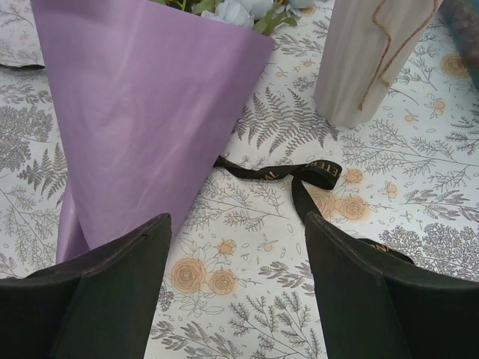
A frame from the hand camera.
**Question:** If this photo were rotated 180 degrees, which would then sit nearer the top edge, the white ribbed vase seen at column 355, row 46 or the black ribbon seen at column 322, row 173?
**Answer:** the black ribbon

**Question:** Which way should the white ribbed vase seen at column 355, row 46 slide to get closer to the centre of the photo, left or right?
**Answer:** left

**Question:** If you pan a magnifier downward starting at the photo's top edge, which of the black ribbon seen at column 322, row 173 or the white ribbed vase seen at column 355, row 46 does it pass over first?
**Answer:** the white ribbed vase

